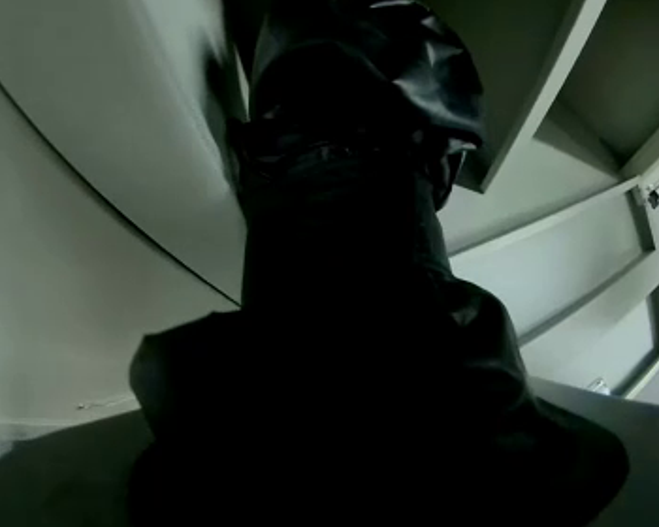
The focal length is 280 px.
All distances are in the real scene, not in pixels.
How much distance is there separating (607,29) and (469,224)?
1.023 ft

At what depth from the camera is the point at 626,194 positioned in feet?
0.760

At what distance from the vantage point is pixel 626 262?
0.223 meters

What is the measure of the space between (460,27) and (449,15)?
0.021 m

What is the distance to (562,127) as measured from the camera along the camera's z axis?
0.276 meters

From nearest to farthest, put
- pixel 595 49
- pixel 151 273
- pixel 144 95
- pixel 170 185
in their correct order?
pixel 144 95 → pixel 170 185 → pixel 151 273 → pixel 595 49

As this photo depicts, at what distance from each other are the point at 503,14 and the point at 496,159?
4.61 inches

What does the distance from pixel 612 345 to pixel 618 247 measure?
11.5cm

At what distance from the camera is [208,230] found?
0.306 ft

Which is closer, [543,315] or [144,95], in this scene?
[144,95]

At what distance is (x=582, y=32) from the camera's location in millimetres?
93

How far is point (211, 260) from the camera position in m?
0.108

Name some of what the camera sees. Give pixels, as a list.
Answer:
- umbrella (420, 76)

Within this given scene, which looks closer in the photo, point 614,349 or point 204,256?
point 204,256

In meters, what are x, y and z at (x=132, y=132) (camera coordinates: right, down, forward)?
(-0.042, -0.026, 0.051)

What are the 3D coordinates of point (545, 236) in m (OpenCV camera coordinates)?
(0.208, -0.023, 0.227)

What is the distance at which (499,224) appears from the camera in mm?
230

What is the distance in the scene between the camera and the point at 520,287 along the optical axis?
0.221 meters
